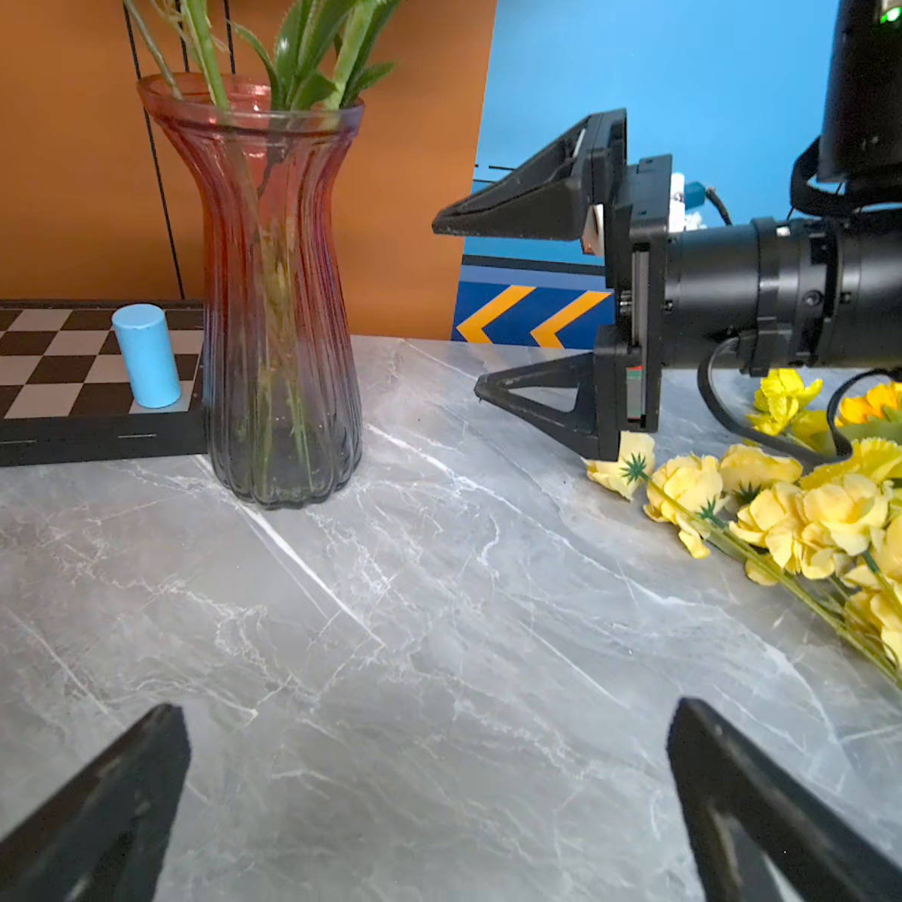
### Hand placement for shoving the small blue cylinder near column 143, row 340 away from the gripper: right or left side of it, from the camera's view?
right

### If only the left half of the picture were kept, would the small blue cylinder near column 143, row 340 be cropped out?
no

